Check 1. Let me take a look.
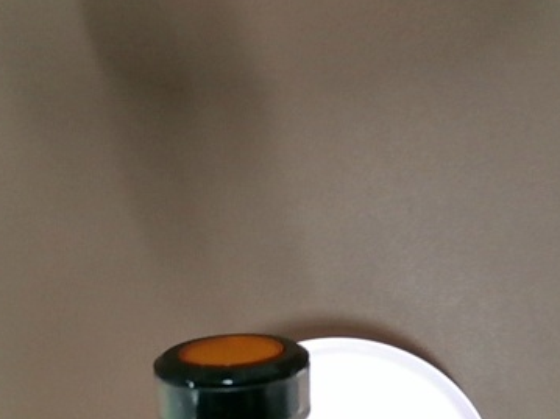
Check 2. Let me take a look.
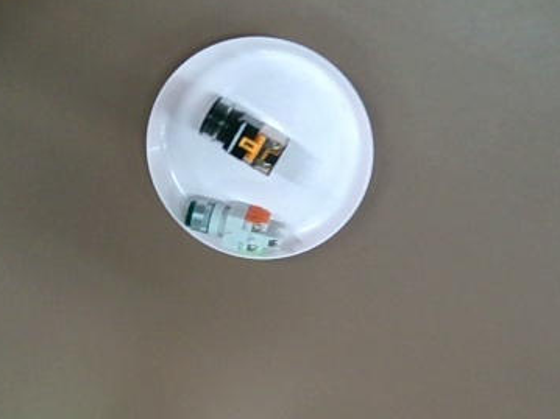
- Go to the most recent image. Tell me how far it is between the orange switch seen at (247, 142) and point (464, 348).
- Looks like 11 inches.
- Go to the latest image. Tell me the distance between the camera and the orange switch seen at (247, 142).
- It's 19 inches away.
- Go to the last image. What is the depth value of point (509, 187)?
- Point (509, 187) sits about 20 inches away.
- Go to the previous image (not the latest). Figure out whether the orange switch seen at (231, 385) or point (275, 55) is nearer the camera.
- The orange switch seen at (231, 385) is in front.
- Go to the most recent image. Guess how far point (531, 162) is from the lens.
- Its depth is about 19 inches.
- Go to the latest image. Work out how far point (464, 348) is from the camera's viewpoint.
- It's about 22 inches away.
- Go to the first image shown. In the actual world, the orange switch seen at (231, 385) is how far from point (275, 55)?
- Straight line: 10 inches.
